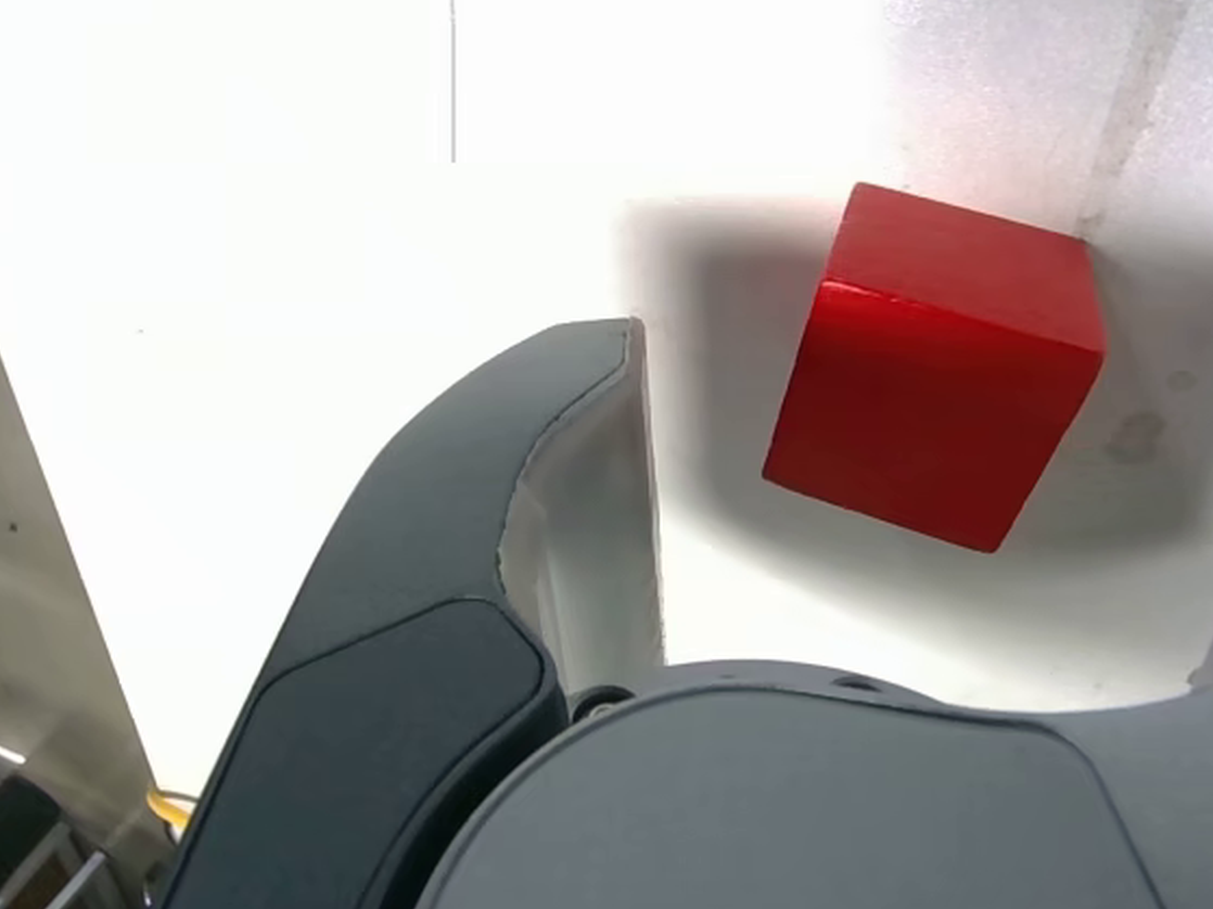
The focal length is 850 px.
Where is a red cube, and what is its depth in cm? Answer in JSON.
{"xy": [936, 369], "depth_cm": 12.2}
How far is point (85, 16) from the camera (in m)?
0.19
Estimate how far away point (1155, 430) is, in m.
0.16
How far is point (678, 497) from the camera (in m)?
0.21
